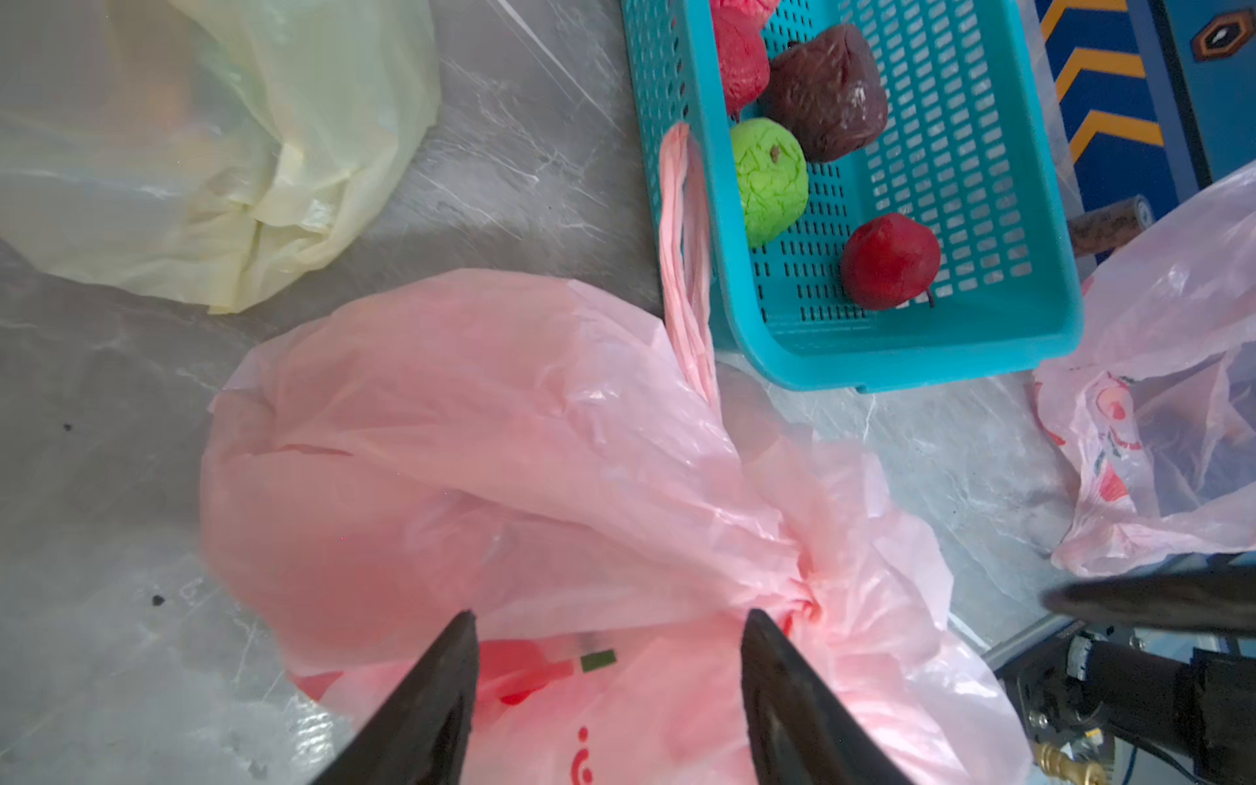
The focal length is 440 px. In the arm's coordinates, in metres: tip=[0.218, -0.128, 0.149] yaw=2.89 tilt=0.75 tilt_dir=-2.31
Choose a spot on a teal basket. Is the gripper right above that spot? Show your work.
Teal basket: pixel (957, 165)
Where the gripper would land: (505, 542)
Error right in the picture ~ 0.284 m
Error up in the picture ~ 0.227 m
Picture right, in the arm's axes = (cos(yaw), sin(yaw)) = (cos(2.89), sin(2.89)) = (-0.969, 0.249)
Picture up, in the arm's axes = (-sin(yaw), cos(yaw)) = (-0.249, -0.969)
Move = error right * picture right + error up * picture up = 0.284 * (-0.969, 0.249) + 0.227 * (-0.249, -0.969) = (-0.332, -0.149) m
New position = tip + move = (0.218, -0.128) + (-0.332, -0.149) = (-0.114, -0.277) m
Length of the move = sqrt((-0.332)**2 + (-0.149)**2) = 0.364 m
Lined up (within 0.02 m)? 0.364 >= 0.02, so no
